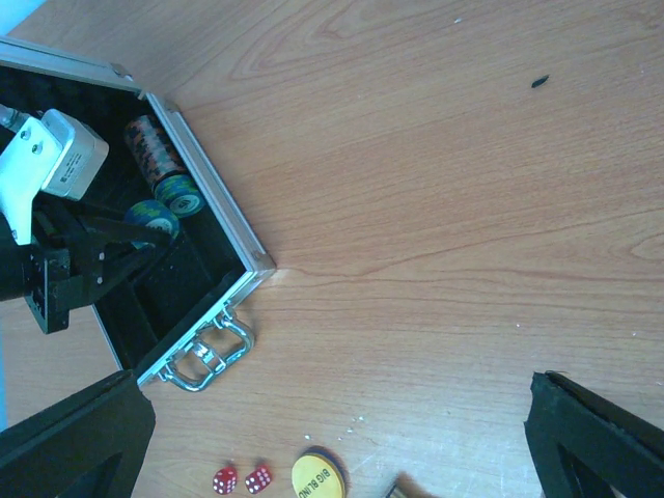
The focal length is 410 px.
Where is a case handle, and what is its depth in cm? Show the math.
Position in the image: (205, 353)
Endpoints: (193, 340), (222, 372)
Apparent span = sqrt((222 - 193)**2 + (372 - 340)**2) = 43 px
Actual span ~ 3.9 cm
Distance from the camera = focal length * actual span / apparent span = 410 * 3.9 / 43 = 37.2 cm
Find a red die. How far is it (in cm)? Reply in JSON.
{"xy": [224, 481], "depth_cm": 36.5}
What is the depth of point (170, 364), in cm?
37.5
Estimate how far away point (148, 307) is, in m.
0.403
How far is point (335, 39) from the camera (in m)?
0.308
